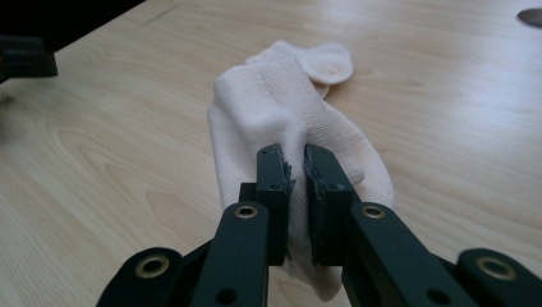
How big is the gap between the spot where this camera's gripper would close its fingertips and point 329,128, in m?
0.032

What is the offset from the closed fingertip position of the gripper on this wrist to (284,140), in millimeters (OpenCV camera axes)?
(-3, -12, 5)

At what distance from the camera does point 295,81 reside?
148 millimetres

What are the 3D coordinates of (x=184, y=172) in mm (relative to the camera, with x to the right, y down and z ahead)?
(-73, 16, 235)

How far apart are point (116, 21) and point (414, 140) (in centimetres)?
47.4

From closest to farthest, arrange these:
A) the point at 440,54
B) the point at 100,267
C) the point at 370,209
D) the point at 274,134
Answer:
the point at 370,209 < the point at 274,134 < the point at 100,267 < the point at 440,54

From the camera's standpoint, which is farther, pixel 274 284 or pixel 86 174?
pixel 86 174

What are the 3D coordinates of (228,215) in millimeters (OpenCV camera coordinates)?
(-10, 15, 69)

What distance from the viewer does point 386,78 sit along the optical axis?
0.906 feet

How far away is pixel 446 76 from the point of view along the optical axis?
0.878 ft

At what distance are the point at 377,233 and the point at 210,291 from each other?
3.8 cm

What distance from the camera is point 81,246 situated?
0.669ft

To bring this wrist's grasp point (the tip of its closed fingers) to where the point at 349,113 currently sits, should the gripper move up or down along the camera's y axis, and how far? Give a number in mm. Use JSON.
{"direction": "up", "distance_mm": 43}

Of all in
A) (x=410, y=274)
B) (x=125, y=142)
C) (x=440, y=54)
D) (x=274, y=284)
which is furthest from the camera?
(x=440, y=54)

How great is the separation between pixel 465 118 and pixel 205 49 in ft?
0.975

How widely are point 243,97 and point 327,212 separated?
0.282ft

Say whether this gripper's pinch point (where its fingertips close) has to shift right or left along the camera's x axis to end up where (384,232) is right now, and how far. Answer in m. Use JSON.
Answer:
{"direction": "right", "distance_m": 0.017}

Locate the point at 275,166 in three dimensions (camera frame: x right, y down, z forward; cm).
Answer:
(0.2, 0.4, 9.0)

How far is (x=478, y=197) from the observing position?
188mm

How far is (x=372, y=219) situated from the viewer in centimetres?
6.8

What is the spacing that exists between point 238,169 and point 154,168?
0.463ft

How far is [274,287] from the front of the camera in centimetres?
16.9

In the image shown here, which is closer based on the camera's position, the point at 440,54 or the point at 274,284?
the point at 274,284

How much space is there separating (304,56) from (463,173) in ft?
0.573

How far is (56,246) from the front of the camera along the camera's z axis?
206 millimetres

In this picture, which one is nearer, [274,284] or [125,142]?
[274,284]

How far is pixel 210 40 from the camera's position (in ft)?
1.212
